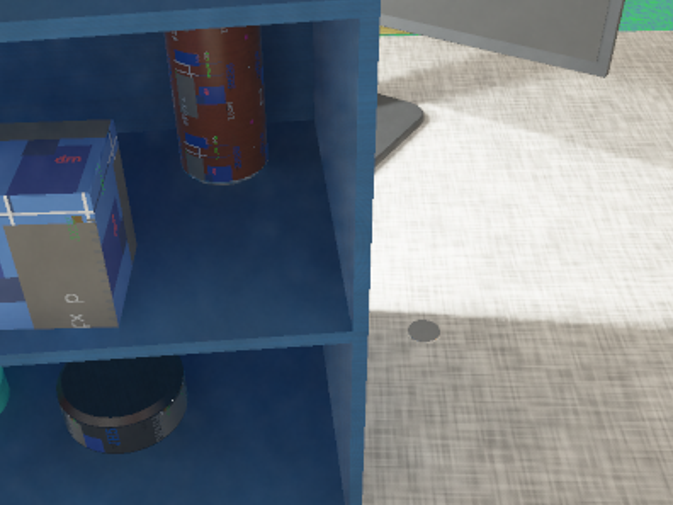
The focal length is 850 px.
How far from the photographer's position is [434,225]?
2.474ft

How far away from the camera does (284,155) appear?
0.526 m

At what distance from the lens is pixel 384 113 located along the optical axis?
890 millimetres

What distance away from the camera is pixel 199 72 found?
451mm

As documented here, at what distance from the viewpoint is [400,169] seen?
825 mm

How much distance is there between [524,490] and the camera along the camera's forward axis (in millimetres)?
538

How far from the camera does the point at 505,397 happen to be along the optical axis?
1.964 feet

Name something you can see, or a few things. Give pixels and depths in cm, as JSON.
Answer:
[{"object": "can", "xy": [123, 402], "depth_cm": 53.4}]

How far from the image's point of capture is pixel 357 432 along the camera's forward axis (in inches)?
17.70

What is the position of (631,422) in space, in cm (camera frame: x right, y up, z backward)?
(19.5, -11.3, -58.3)

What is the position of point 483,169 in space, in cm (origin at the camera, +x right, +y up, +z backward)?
(13.8, 7.9, -82.4)
